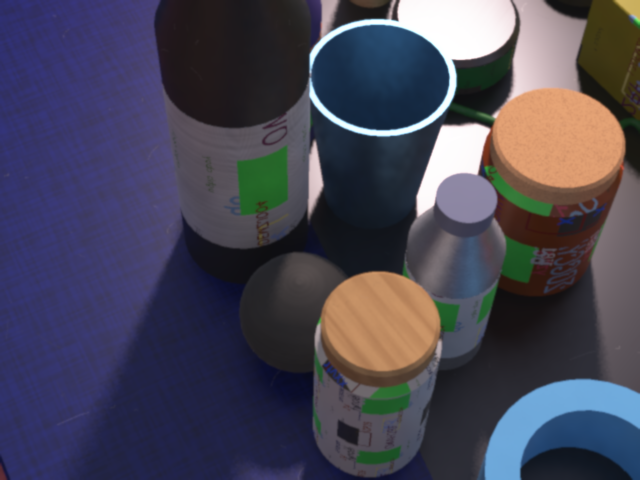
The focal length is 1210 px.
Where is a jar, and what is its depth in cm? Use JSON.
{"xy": [551, 185], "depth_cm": 62.7}
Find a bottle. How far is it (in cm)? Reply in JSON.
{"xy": [458, 262], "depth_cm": 60.3}
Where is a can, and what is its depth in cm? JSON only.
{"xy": [468, 36], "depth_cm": 78.2}
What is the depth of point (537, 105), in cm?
65.6
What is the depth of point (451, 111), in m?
0.793
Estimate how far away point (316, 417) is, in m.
0.634
